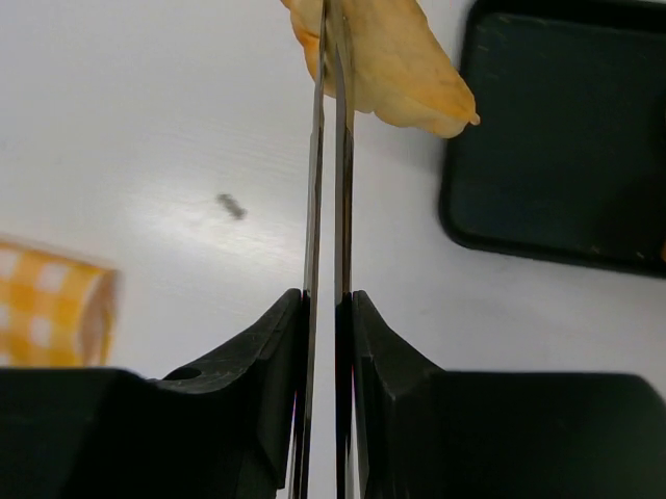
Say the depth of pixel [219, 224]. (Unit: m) 0.384 meters
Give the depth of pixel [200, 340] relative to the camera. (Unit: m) 0.381 meters
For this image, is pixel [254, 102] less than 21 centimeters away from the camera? no
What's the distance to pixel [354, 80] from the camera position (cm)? 19.5 centimeters
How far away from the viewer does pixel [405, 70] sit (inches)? 7.6 inches
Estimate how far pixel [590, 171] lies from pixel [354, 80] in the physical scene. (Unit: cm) 28.5 centimeters
